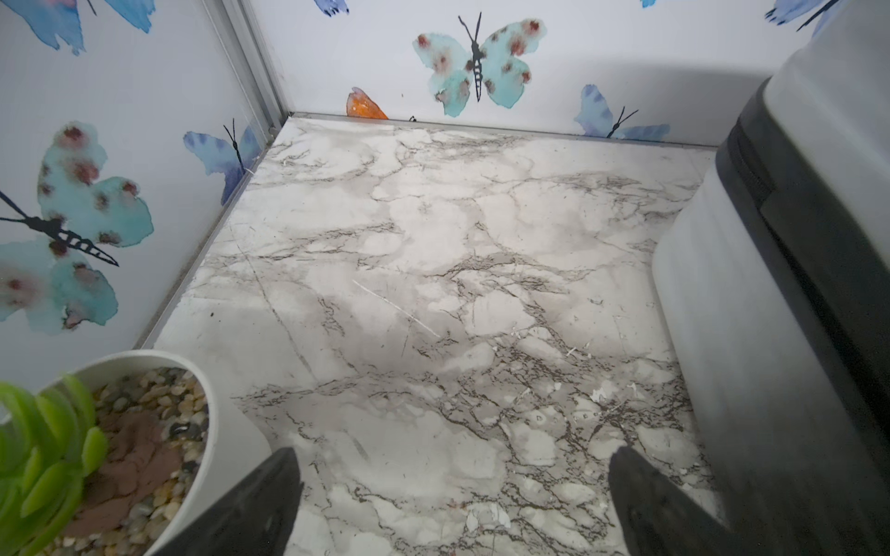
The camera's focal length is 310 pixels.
The forward distance from the fingertips along the gripper's axis to the zippers seen at (743, 165) is 124 millimeters.
Seen from the wrist camera, the zippers seen at (743, 165) are offset from the fingertips by 169 millimeters right.
In the gripper's frame, the zippers seen at (743, 165) sits relative to its pointing line, up or down, at 64 millimeters up.
